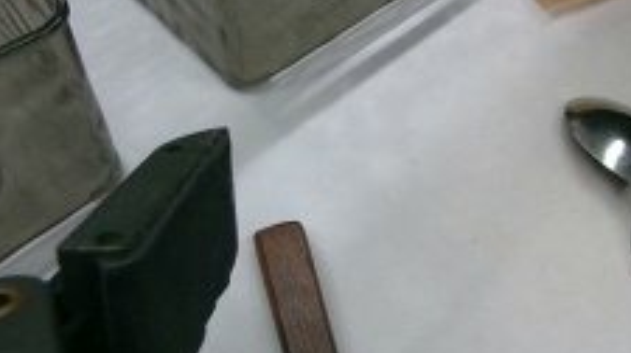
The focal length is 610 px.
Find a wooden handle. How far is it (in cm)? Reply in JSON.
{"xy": [307, 340], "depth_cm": 17.2}
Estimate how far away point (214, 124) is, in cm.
22.5
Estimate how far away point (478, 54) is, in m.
0.262
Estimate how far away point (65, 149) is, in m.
0.173
